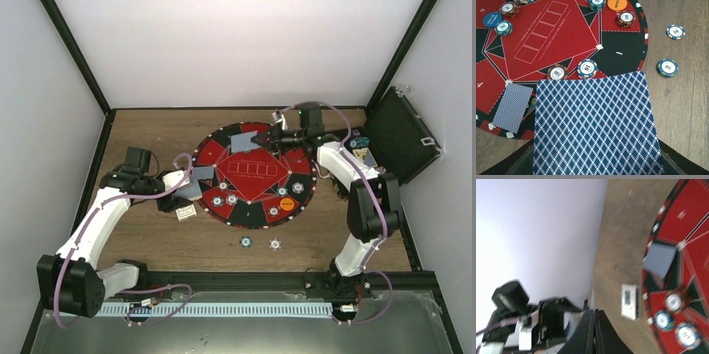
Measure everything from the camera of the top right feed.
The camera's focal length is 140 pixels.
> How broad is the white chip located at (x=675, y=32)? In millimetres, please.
42 mm
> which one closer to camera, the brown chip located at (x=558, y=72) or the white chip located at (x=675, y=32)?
the brown chip
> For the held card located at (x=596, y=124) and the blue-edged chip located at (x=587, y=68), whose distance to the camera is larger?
the blue-edged chip
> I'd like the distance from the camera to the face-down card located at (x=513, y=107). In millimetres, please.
266 mm
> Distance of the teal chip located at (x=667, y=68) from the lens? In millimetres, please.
284 mm
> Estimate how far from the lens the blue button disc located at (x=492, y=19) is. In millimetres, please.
354 mm
